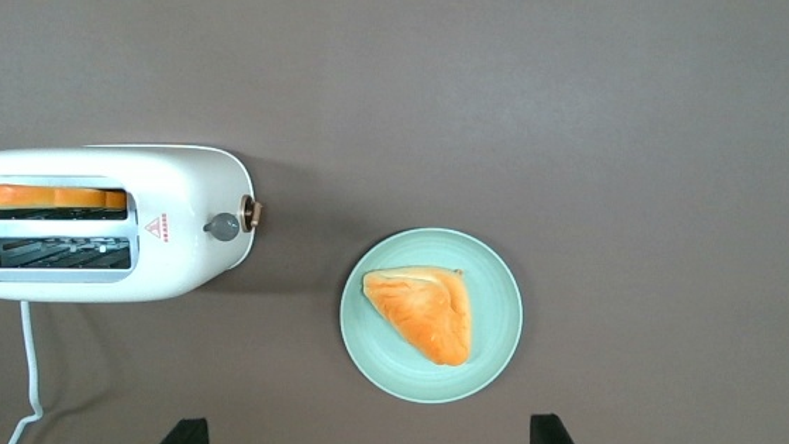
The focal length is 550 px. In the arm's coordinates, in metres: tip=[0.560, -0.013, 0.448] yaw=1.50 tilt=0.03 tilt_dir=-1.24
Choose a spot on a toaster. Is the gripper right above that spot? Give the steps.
Toaster: at (182, 224)
Where the gripper would land: (412, 216)
Error right in the image ~ -0.186 m
Error up in the image ~ 0.017 m
Image right, in the arm's axes = (cos(yaw), sin(yaw)) = (cos(1.50), sin(1.50)) = (0.071, 0.997)
Image up, in the arm's axes = (-sin(yaw), cos(yaw)) = (-0.997, 0.071)
Move = error right * image right + error up * image up = -0.186 * (0.071, 0.997) + 0.017 * (-0.997, 0.071) = (-0.030, -0.184) m
Goal = tip + move = (0.560, -0.013) + (-0.030, -0.184) = (0.530, -0.197) m
Distance to move = sqrt((-0.030)**2 + (-0.184)**2) = 0.186 m
Lined up (within 0.02 m)? 0.186 >= 0.02, so no
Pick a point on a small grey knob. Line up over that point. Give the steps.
Small grey knob: at (223, 227)
Where the gripper would land: (412, 216)
Error right in the image ~ -0.156 m
Error up in the image ~ 0.012 m (measured parallel to the ground, though from here the point appears below the landing spot)
Image right, in the arm's axes = (cos(yaw), sin(yaw)) = (cos(1.50), sin(1.50)) = (0.071, 0.997)
Image up, in the arm's axes = (-sin(yaw), cos(yaw)) = (-0.997, 0.071)
Move = error right * image right + error up * image up = -0.156 * (0.071, 0.997) + 0.012 * (-0.997, 0.071) = (-0.023, -0.155) m
Goal = tip + move = (0.560, -0.013) + (-0.023, -0.155) = (0.537, -0.168) m
Distance to move = sqrt((-0.023)**2 + (-0.155)**2) = 0.157 m
Lined up to begin with (within 0.02 m)? 0.157 >= 0.02, so no
